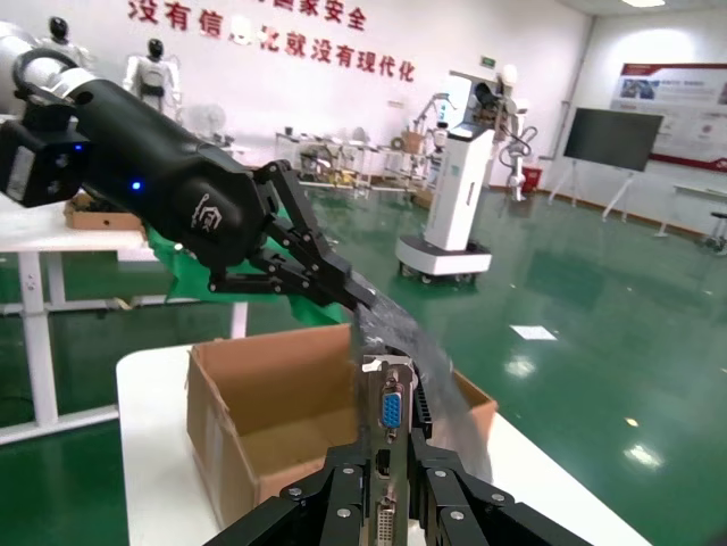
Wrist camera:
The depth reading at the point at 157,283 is 2.70 metres.
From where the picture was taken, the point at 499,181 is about 6.85 metres away.
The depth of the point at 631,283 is 4.10 metres.
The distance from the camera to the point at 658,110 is 6.02 metres.
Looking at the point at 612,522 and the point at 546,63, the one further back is the point at 546,63.
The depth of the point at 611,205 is 6.45 metres.
